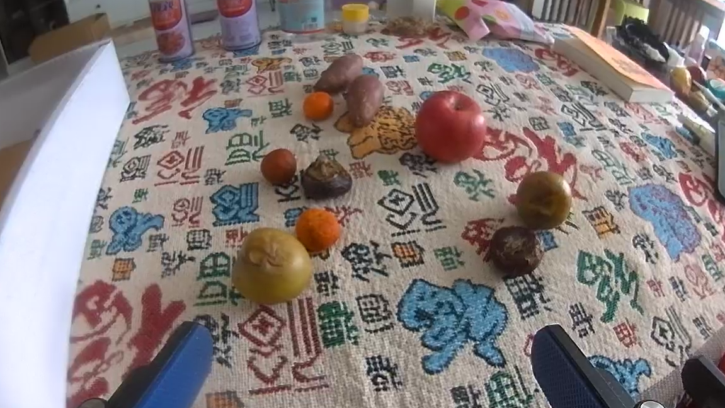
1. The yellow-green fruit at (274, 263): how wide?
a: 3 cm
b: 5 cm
b
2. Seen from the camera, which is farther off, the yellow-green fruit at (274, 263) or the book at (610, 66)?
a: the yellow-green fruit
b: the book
b
